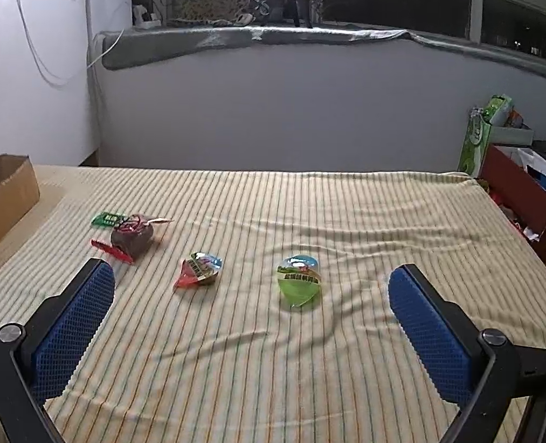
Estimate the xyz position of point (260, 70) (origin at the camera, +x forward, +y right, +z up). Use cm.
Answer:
(76.9, -2.9, 37.5)

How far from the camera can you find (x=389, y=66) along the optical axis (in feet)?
2.476

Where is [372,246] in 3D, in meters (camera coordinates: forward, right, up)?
(0.337, 0.104, -0.028)

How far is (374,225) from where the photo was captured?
0.368 m

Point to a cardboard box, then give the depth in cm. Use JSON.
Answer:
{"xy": [0, 201], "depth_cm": 29.5}

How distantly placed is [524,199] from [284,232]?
646mm

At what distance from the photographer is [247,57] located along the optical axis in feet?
2.456

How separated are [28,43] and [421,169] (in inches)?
42.60

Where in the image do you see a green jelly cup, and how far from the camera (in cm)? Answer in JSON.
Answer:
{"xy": [299, 282], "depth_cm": 27.9}

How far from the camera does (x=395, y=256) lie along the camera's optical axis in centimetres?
32.4

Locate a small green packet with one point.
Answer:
[109,219]

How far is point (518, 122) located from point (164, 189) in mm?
969

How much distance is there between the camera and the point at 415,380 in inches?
8.13

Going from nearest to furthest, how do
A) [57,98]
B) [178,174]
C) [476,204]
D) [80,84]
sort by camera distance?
1. [476,204]
2. [178,174]
3. [57,98]
4. [80,84]

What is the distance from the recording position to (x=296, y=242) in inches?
13.55

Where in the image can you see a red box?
(539,201)

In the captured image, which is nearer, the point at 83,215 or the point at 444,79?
the point at 83,215

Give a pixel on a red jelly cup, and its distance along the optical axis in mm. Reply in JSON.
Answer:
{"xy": [200, 269], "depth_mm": 286}

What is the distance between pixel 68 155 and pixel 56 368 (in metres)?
0.829

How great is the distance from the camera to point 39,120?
0.580 m

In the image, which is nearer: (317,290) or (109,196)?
(317,290)

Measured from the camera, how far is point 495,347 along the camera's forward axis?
0.210ft
